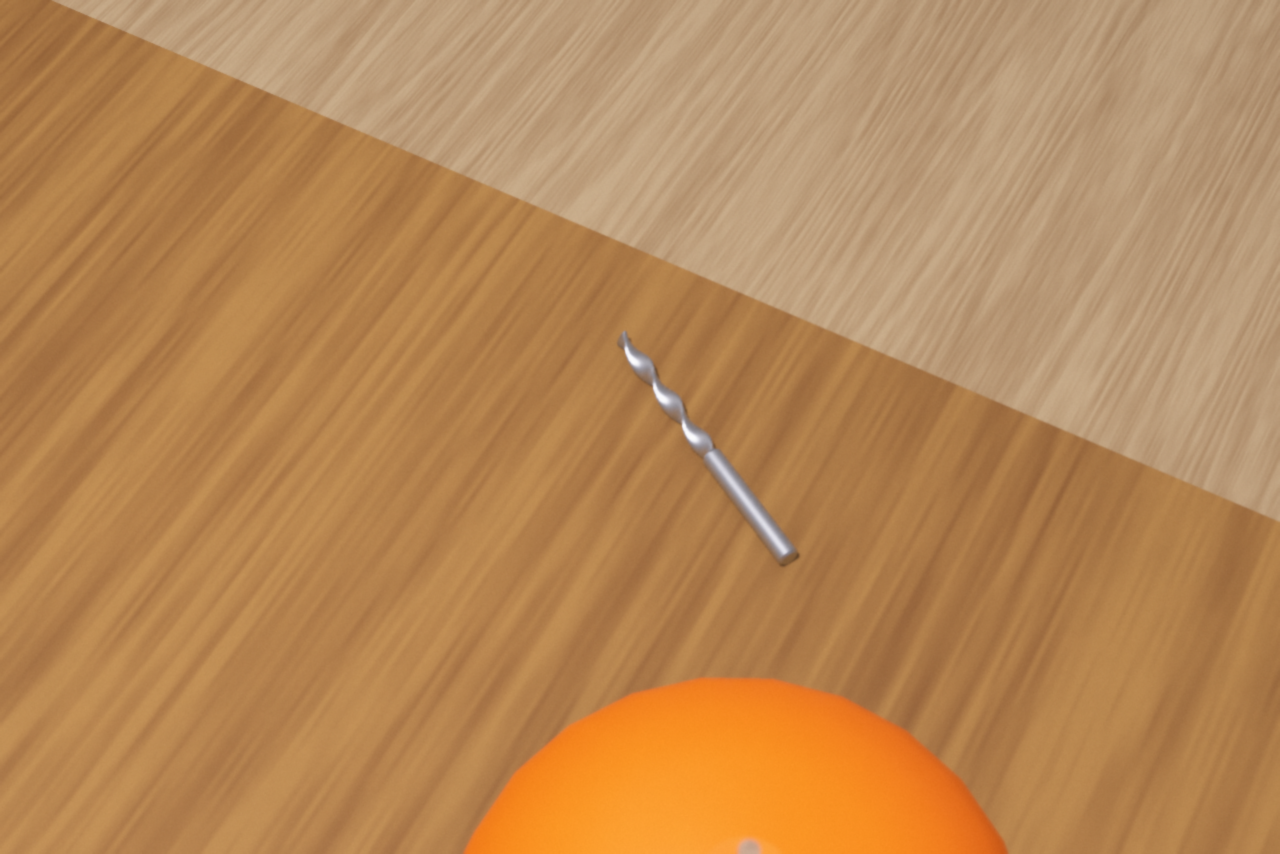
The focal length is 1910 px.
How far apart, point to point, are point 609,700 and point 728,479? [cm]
roughly 4.4 cm
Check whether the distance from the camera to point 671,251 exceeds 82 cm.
No.
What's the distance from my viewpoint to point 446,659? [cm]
It's roughly 30.7 cm from the lens.
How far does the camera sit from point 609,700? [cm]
It's about 30.3 cm away.
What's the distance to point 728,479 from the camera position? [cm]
Somewhere near 32.1 cm.
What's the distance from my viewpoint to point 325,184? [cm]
36.2 cm from the camera.
